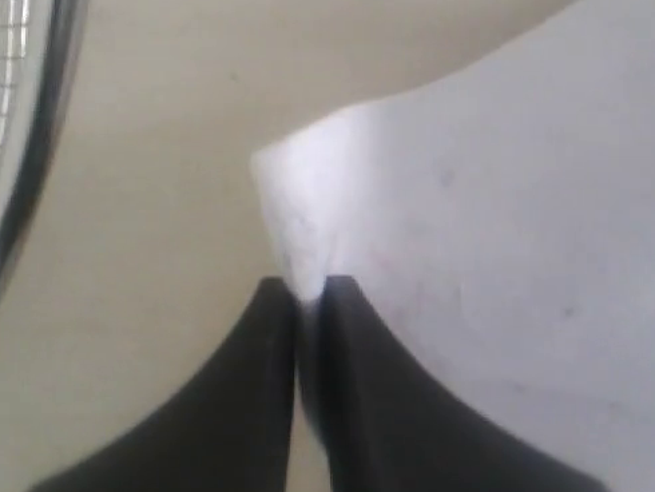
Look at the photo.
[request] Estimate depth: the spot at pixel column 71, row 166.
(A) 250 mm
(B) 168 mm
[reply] (B) 168 mm
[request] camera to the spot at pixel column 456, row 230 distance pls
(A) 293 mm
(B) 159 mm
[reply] (B) 159 mm
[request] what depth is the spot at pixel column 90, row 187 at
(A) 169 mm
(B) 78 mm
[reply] (A) 169 mm
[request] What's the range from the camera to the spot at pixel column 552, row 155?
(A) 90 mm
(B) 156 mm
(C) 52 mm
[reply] (B) 156 mm
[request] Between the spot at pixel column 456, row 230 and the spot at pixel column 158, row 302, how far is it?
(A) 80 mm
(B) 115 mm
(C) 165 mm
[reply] (A) 80 mm
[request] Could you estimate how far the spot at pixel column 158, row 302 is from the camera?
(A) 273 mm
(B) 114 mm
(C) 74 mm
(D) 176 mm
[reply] (D) 176 mm
